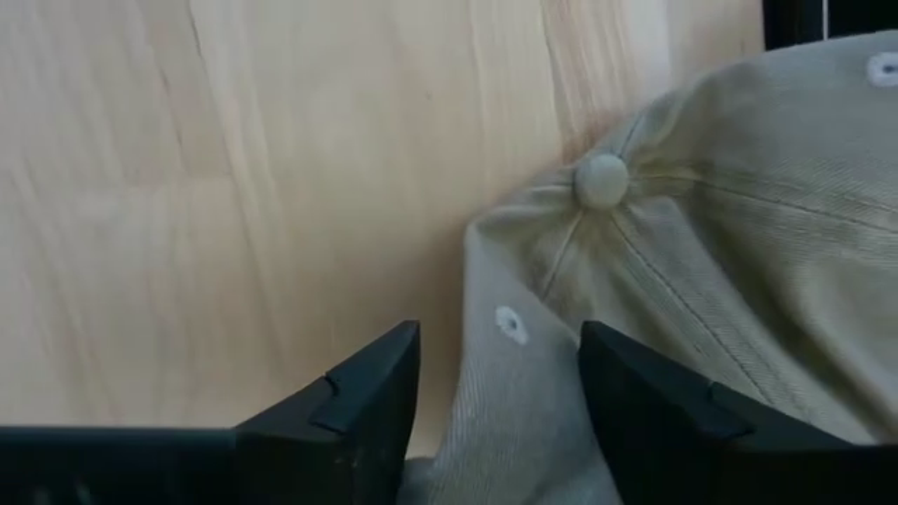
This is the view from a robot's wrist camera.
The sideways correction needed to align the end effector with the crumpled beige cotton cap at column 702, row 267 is 6 centimetres right.
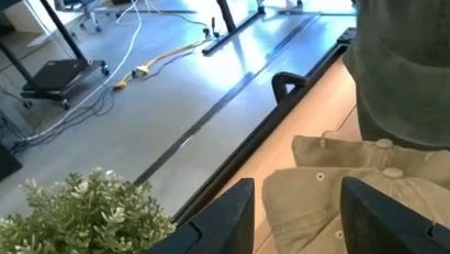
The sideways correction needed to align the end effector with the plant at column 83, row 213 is 17 centimetres left.
